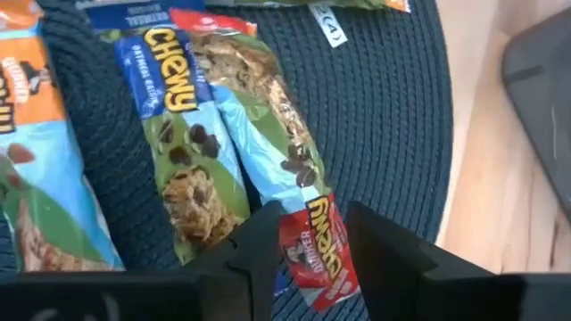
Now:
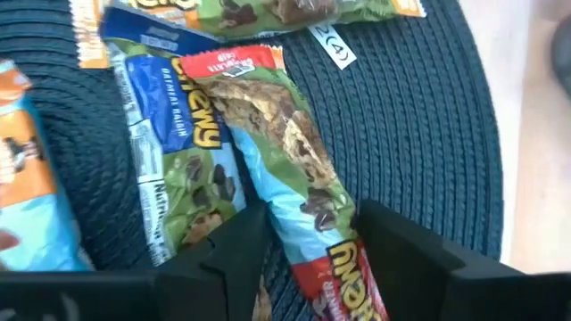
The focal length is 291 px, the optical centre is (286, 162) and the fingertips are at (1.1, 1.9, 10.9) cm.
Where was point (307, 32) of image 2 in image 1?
[307, 9]
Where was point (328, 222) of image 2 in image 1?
[307, 179]
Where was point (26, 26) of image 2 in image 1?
out of view
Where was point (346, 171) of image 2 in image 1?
[327, 137]
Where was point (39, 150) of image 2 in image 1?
[52, 77]
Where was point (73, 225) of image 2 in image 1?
[79, 152]
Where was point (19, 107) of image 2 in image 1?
[33, 34]
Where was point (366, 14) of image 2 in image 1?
[360, 2]
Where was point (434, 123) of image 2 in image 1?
[404, 106]
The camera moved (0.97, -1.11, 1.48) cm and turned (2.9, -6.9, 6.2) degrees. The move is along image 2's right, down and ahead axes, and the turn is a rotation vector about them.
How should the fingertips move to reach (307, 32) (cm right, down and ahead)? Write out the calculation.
In image 1: (307, 9)
Lens distortion: small
Without the rotation = (307, 9) rotated by (-2.9, 6.9, -6.2) degrees = (326, 22)
Disparity in x = 326 - 307 = 19 px
Pixels from centre = 326 - 286 = 40 px
Depth = (focal length × move right - pixels from centre × move ahead) / disparity = (291 × 0.97 - 40 × 1.48) / 19 = (282.27 - 59.2) / 19 = 223.07 / 19 = 11.7 cm
Right of the camera = (x - centre x) × depth / focal length = (307 - 286) × 11.7 / 291 = 0.8 cm
Down from the camera = (y - centre y) × depth / focal length = (32 - 162) × 11.7 / 291 = -5.2 cm
Offset = (right, down, depth) - fingertips = (0.8, -5.2, 11.7) - (1.1, 1.9, 10.9) = (-0.3, -7.1, 0.8) cm
Between the fingers? no
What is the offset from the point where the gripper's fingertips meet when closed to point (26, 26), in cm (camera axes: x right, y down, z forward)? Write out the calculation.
In image 1: out of view, so can't triangulate
Depth by eye ≈ 10.5 cm
Right of the camera ≈ -9.5 cm
Down from the camera ≈ -5.0 cm
Offset = (right, down, depth) - fingertips = (-9.5, -5.0, 10.5) - (1.1, 1.9, 10.9) = (-10.6, -6.9, -0.4) cm
Between the fingers? no
